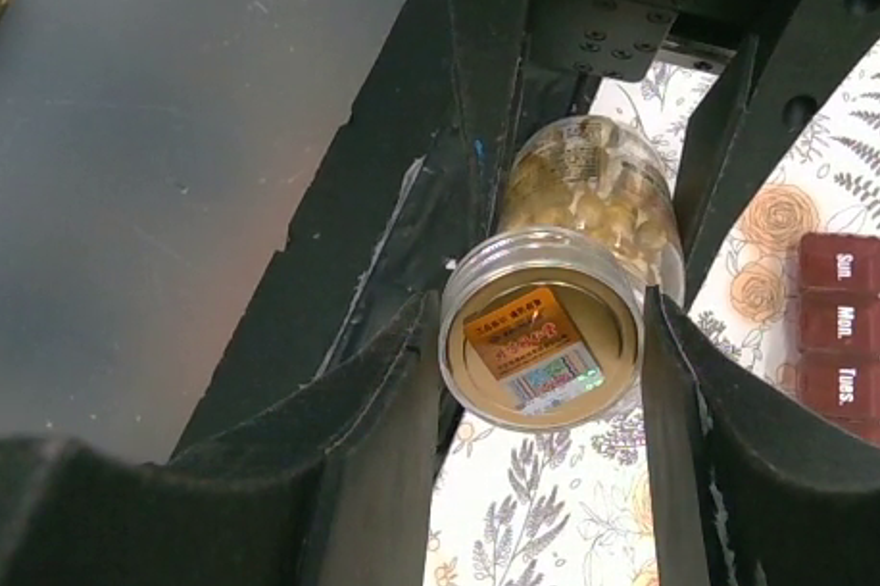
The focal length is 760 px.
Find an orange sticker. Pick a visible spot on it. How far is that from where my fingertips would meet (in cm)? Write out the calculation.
Where the fingertips would meet: at (547, 313), depth ≈ 14.9 cm
Orange sticker: at (521, 333), depth ≈ 14.0 cm
Forward = object depth - fingertip depth = 14.0 - 14.9 = -0.9 cm
Right of the fingertips ≈ -0.5 cm
Down from the fingertips ≈ 0.3 cm
Straight-line distance = sqrt(forward^2 + right^2 + down^2) = sqrt((-0.9)^2 + (-0.5)^2 + 0.3^2) = 1.1 cm
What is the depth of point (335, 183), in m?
0.419
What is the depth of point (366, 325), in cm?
39.0
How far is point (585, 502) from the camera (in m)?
0.345
